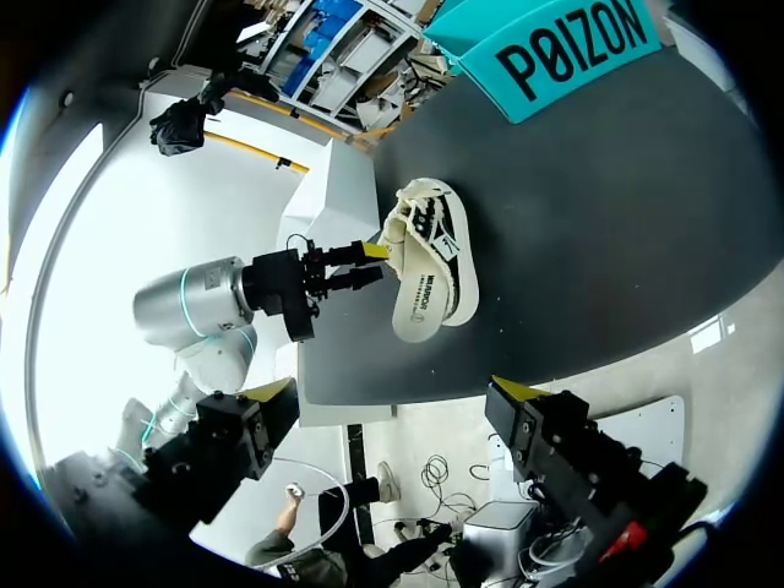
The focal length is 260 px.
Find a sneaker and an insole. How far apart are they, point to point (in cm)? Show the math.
Sneaker: at (429, 213), depth ≈ 33.2 cm
Insole: at (420, 306), depth ≈ 31.7 cm
Difference in the image plane ≈ 12.3 cm
Depth difference = 33.2 − 31.7 = 1.5 cm
Total distance = √(difference in the image plane² + depth difference²) = √(12.3² + 1.5²) = 12.4 cm
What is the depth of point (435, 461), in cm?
112.4
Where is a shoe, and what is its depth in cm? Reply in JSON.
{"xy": [387, 484], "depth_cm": 124.0}
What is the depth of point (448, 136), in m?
0.452
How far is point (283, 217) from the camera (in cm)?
83.3
